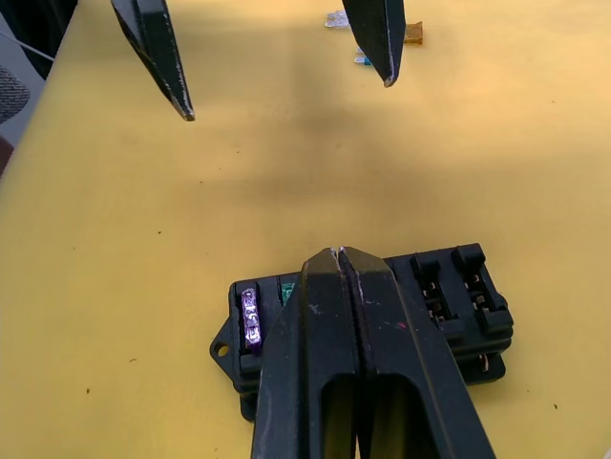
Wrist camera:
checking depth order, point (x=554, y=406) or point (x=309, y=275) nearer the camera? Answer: The nearer to the camera, of point (x=554, y=406) and point (x=309, y=275), is point (x=309, y=275).
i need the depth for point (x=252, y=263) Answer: From the lens, point (x=252, y=263) is about 6.3 inches away.
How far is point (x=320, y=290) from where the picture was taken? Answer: Measured from the camera, point (x=320, y=290) is 2.9 inches away.
